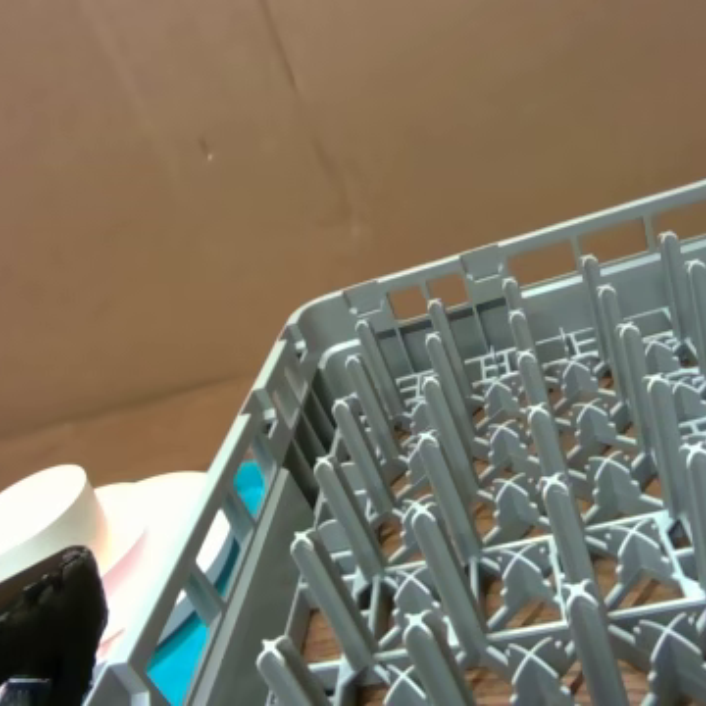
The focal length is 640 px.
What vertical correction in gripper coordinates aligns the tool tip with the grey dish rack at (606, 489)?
down 12.7 centimeters
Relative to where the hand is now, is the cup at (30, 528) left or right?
left
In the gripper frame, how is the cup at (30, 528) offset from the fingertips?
left 20.5 centimeters, then down 16.0 centimeters, then forward 20.0 centimeters
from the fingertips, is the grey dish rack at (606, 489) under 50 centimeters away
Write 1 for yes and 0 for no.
1
